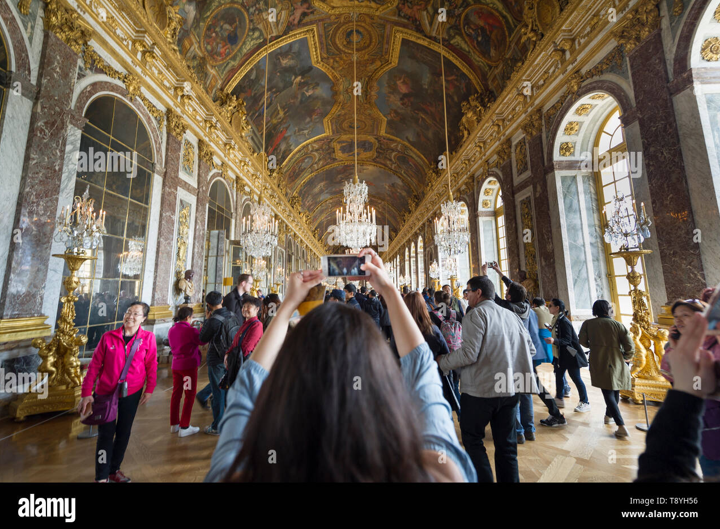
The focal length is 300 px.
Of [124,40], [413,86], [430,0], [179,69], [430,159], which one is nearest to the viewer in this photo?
[124,40]

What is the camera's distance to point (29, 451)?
300cm

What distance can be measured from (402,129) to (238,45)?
30.6 ft

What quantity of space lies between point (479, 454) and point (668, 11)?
6583 mm

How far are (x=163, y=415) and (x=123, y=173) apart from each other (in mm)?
4865

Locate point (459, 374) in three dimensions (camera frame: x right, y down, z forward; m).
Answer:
(1.18, 1.31, 3.57)

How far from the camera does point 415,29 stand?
10418 mm

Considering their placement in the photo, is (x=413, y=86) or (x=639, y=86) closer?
(x=639, y=86)

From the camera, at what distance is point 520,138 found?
831cm

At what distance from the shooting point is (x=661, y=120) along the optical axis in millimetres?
4413

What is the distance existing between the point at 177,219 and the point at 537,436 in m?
8.53

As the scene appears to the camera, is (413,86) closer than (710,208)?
No

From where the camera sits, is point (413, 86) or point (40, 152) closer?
point (40, 152)

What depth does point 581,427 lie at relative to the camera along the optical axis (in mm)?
3636

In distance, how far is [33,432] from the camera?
3.37m

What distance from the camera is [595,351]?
365 centimetres

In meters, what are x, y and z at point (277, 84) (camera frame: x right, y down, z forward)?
(-3.29, -7.20, 11.90)

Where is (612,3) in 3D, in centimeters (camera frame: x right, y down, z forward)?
(442, -457, 522)

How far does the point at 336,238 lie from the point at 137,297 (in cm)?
434

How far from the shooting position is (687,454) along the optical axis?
74 cm

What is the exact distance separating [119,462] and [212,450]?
0.83 m

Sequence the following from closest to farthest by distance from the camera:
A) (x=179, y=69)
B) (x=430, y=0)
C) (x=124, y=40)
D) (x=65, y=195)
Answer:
(x=65, y=195) → (x=124, y=40) → (x=179, y=69) → (x=430, y=0)

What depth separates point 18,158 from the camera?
396cm
